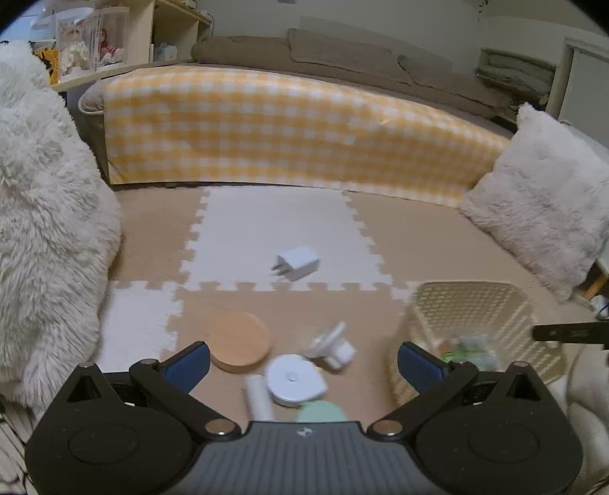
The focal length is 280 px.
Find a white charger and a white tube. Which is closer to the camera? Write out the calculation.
White charger: at (297, 263), depth ≈ 37.0 cm
White tube: at (259, 396), depth ≈ 23.3 cm
Comparison: 23.3 < 37.0
Closer: white tube
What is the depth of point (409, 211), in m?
0.589
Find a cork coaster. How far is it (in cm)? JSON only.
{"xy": [240, 343], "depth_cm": 27.8}
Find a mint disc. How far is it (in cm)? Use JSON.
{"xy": [322, 413], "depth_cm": 23.8}
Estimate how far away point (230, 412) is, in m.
0.239
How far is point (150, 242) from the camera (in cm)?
39.6
